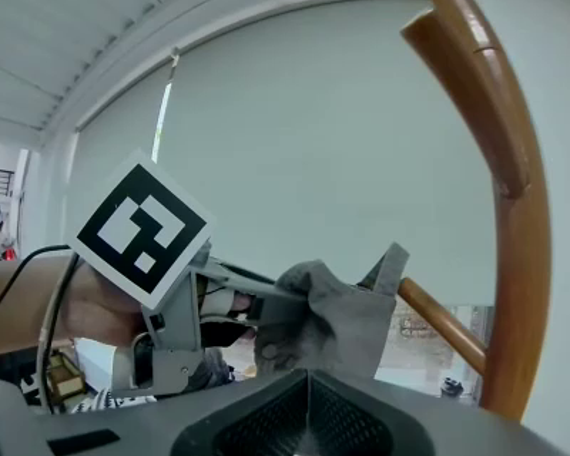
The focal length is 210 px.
[request] Estimate how far point [345, 86] lies from point [221, 151] in the physical scene.
1) 656 mm
2) 1471 mm
3) 982 mm
4) 438 mm
[reply] 1)
[request] How far off is point [345, 86] from whoever took this picture?
1) 607 mm
2) 883 mm
[reply] 2)
[request] distance from camera to point [443, 352]?
1) 441 mm
2) 805 mm
[reply] 2)
[request] Between point [117, 254] and point [473, 214], how far is it?
1) 398 mm
2) 1454 mm
3) 944 mm
4) 613 mm
[reply] 3)
[request] Which object lies further away from the lens, point [301, 200] or point [221, 151]?
1) point [301, 200]
2) point [221, 151]
[reply] 2)
[request] What's the depth of point [473, 214] in this frame?
1) 631 mm
2) 323 mm
[reply] 1)
[request] Which is closer: point [184, 161], point [117, 254]?
1) point [117, 254]
2) point [184, 161]
[reply] 1)
